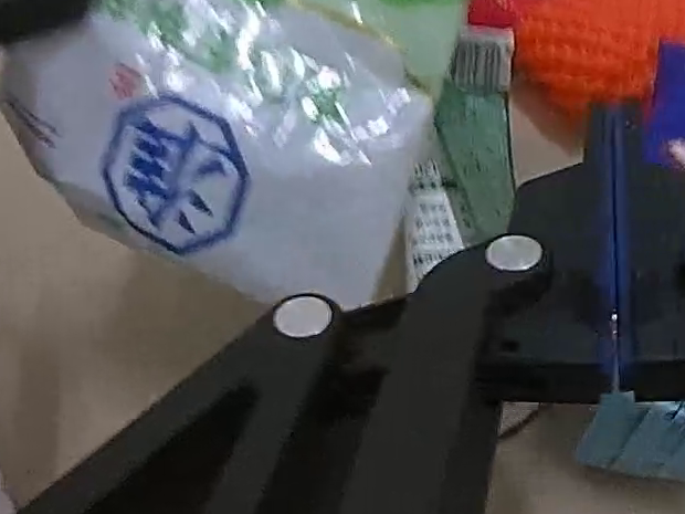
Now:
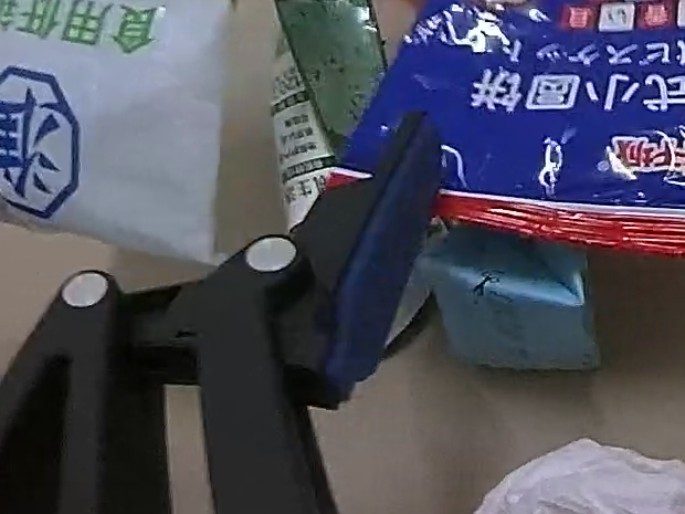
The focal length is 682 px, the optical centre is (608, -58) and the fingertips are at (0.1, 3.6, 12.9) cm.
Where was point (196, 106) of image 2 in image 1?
[380, 191]
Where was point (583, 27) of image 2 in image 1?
out of view
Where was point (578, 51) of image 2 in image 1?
out of view
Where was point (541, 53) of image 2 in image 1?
out of view
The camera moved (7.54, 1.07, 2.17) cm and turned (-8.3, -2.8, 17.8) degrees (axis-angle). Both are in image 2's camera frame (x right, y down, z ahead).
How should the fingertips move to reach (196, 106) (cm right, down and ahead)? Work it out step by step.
Same point in image 1: (380, 191)
Lens distortion: too large to triangulate
Estimated depth ≈ 13.4 cm
Right of the camera ≈ -9.6 cm
Down from the camera ≈ 3.8 cm
Offset = (right, down, depth) - fingertips = (-9.6, 3.8, 13.4) - (0.1, 3.6, 12.9) = (-9.7, 0.2, 0.5) cm
Between the fingers? no
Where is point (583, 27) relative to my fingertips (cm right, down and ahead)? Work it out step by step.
Same point in image 1: out of view, so can't triangulate
Estimated depth ≈ 15.1 cm
Right of the camera = (x - centre x) × depth / focal length = (583 - 608) × 15.1 / 682 = -0.6 cm
Down from the camera = (y - centre y) × depth / focal length = (27 - (-58)) × 15.1 / 682 = 1.9 cm
Offset = (right, down, depth) - fingertips = (-0.6, 1.9, 15.1) - (0.1, 3.6, 12.9) = (-0.7, -1.7, 2.2) cm
Between the fingers? no
